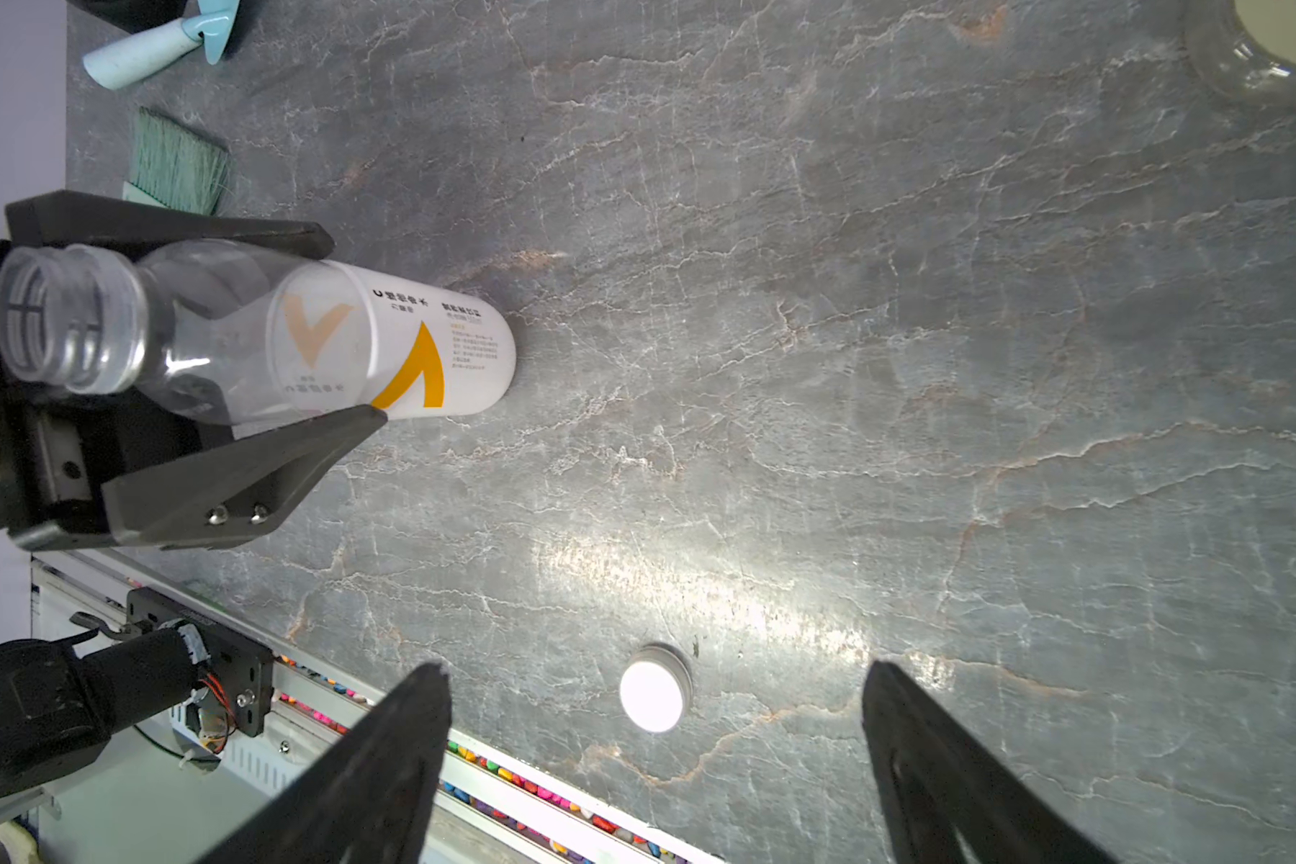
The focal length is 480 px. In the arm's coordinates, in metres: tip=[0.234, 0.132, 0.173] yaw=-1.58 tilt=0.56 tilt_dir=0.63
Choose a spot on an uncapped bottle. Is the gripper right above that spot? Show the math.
Uncapped bottle: at (211, 330)
Where the gripper would land: (765, 518)
Error right in the picture: about -0.146 m
Error up in the picture: about 0.075 m
Picture right, in the arm's axes = (cos(yaw), sin(yaw)) = (cos(-1.58), sin(-1.58)) = (-0.009, -1.000)
Picture up, in the arm's axes = (-sin(yaw), cos(yaw)) = (1.000, -0.009)
Move = error right * picture right + error up * picture up = -0.146 * (-0.009, -1.000) + 0.075 * (1.000, -0.009) = (0.076, 0.145) m
Goal = tip + move = (0.234, 0.132) + (0.076, 0.145) = (0.310, 0.277) m
Distance to move = sqrt(0.076^2 + 0.145^2) = 0.164 m
Lined up (within 0.02 m)? 0.164 >= 0.02, so no
